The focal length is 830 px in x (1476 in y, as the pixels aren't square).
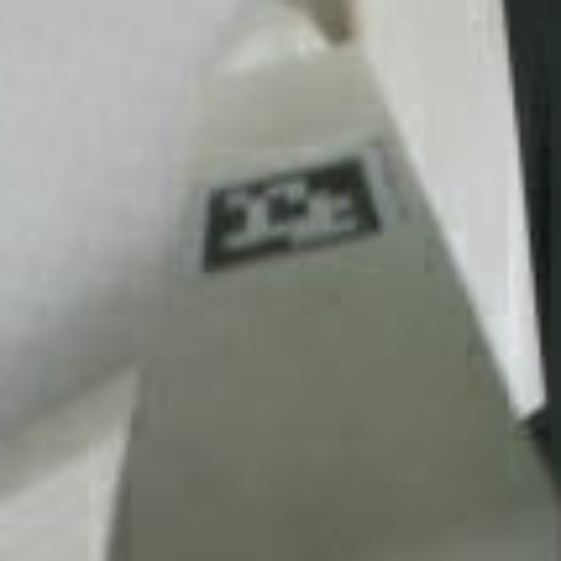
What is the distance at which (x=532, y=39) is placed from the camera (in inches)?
7.72

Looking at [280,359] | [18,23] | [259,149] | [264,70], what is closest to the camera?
[280,359]

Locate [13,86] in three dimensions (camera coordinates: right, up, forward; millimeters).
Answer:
(-59, 24, 186)

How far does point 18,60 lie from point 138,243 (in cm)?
3.5

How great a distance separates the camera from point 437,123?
0.169m

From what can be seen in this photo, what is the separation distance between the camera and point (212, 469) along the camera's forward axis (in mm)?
63

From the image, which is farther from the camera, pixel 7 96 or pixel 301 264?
pixel 7 96

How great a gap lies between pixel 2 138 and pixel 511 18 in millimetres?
117

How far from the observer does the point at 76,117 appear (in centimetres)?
18.8

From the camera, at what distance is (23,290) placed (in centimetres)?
19.3

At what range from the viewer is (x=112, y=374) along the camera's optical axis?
0.197 meters

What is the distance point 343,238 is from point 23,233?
4.68 inches

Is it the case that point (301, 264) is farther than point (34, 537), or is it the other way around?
point (34, 537)

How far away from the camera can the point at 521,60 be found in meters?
0.197

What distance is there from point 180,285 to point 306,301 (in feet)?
0.051

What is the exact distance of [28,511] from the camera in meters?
0.175

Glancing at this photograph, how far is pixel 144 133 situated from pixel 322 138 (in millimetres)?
79

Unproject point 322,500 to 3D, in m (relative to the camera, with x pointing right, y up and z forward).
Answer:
(0.003, -0.009, 0.058)

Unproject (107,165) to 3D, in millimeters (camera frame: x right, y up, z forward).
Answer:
(-40, 15, 190)

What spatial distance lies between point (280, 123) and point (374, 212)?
0.036 metres

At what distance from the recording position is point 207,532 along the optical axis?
57mm

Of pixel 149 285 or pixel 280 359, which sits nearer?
pixel 280 359

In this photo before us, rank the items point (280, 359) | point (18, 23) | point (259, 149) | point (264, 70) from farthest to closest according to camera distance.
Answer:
point (18, 23), point (264, 70), point (259, 149), point (280, 359)
